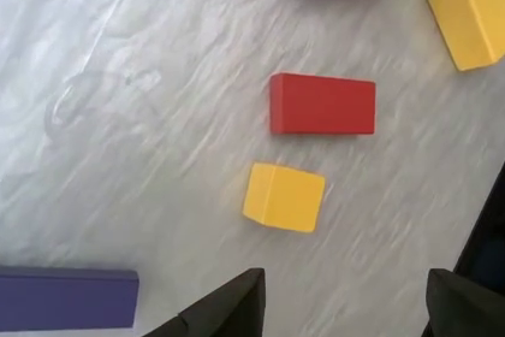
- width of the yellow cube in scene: 0.040 m.
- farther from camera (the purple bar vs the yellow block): The yellow block.
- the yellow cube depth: 0.190 m.
